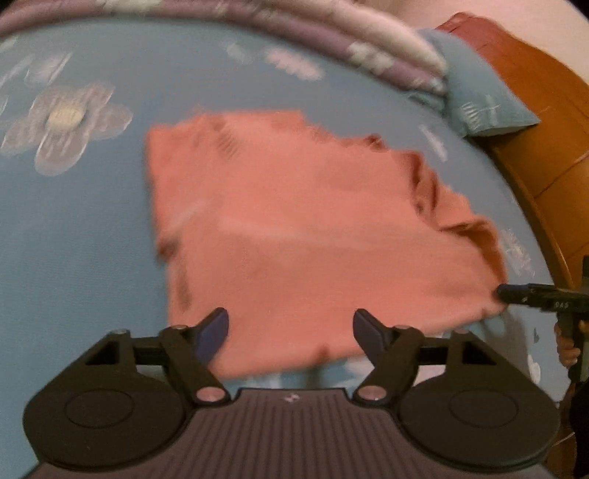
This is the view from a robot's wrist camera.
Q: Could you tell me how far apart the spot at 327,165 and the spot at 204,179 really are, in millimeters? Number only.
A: 147
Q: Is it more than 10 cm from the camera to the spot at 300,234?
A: yes
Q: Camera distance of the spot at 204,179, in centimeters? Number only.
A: 21.5
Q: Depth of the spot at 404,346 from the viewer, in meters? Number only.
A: 0.083
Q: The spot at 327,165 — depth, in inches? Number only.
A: 11.9
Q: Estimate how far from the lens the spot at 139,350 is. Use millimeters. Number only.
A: 80
